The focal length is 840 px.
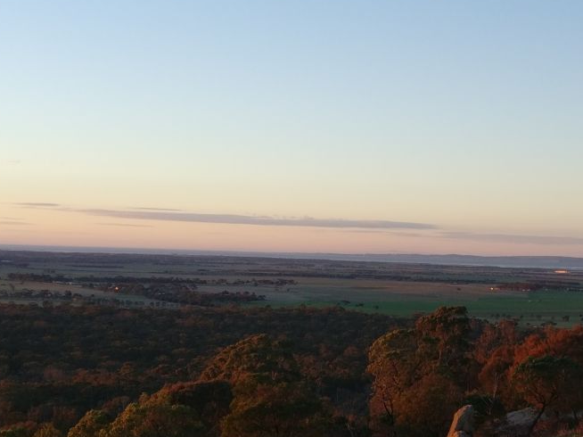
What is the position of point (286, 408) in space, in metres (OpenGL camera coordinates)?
(-0.18, -9.05, -40.03)

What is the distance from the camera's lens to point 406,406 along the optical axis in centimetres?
4395

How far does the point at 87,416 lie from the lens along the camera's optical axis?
4247cm

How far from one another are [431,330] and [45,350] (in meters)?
40.6

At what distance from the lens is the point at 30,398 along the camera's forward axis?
5819cm

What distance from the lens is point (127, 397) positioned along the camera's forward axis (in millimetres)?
57577

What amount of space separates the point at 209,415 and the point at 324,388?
23121 mm

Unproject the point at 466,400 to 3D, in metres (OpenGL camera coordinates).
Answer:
(9.45, -9.92, -44.22)

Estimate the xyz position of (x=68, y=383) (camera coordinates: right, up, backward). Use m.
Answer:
(-15.16, -11.69, -61.35)

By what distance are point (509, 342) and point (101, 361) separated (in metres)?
35.2

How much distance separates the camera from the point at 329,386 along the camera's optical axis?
66531mm

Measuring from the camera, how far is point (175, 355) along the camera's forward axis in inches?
3070

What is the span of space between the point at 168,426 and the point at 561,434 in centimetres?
1981

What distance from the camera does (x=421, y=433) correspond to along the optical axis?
43679 mm

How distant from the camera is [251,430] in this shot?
132ft

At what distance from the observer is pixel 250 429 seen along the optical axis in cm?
4018
